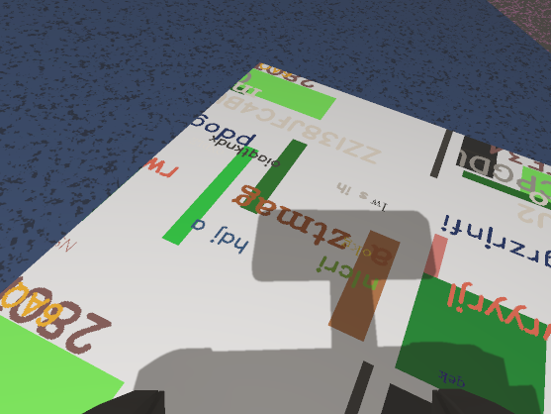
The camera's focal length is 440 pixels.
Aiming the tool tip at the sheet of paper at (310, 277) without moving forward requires 0.4 centimetres to the right and 1.2 centimetres up.
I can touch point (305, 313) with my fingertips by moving 0.2 centimetres to the right, 0.2 centimetres up and 5.9 centimetres forward.
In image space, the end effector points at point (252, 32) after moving up.
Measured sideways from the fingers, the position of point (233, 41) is 4.7 centimetres to the left.
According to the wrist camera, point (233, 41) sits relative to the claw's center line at 14.0 centimetres up.
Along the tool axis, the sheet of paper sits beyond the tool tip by 7.1 centimetres.
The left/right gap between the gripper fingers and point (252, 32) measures 3.5 centimetres to the left.
